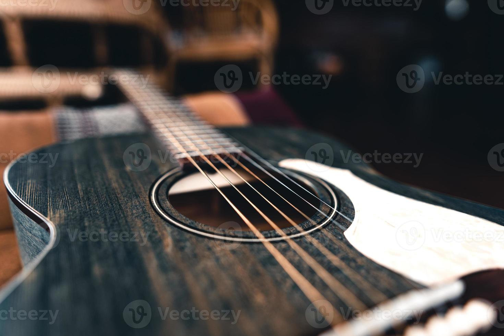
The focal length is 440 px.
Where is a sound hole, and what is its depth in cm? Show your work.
Pixel: (268, 200)
Edges: (168, 197), (319, 203)
Size in pixels = √((319 - 168)² + (203 - 197)²) = 151 px
Physical size ≈ 10.0 cm
Distance = focal length × physical size / size in pixels = 440 × 10.0 / 151 = 29.1 cm
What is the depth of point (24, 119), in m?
0.392
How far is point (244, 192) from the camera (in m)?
0.292
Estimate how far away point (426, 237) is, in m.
0.227
